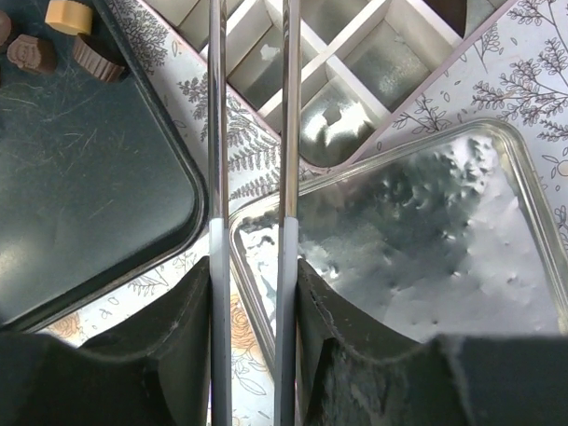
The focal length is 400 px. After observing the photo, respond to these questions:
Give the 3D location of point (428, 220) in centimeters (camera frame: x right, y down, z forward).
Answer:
(8.7, 0.5, 24.9)

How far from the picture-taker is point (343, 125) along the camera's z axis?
25.0cm

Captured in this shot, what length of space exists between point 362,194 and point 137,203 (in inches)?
5.95

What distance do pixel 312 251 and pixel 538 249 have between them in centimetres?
13.2

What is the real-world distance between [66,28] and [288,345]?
0.249m

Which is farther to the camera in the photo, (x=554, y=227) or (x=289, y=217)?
(x=554, y=227)

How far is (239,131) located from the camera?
259mm

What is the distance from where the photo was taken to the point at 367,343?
0.072 meters

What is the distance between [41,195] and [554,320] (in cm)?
34.9

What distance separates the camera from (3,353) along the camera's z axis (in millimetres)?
31

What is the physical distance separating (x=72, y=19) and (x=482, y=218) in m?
0.278

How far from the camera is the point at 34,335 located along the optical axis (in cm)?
3.3

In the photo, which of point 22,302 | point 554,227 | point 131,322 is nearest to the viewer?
point 131,322

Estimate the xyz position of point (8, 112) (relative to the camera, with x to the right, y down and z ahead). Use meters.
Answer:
(-0.198, -0.073, 0.276)

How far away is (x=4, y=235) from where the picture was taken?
0.952 feet

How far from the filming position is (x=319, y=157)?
0.832 ft

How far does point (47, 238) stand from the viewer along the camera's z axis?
0.286m

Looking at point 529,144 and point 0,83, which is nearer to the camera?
point 529,144

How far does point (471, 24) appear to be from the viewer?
23.5 centimetres

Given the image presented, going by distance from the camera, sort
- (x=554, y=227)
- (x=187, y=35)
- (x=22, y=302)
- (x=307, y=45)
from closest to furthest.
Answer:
(x=307, y=45) → (x=554, y=227) → (x=187, y=35) → (x=22, y=302)

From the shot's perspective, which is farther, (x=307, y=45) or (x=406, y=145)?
(x=406, y=145)

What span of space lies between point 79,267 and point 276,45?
0.681 ft

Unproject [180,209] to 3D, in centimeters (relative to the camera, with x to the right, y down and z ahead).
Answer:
(-7.1, -0.3, 27.0)
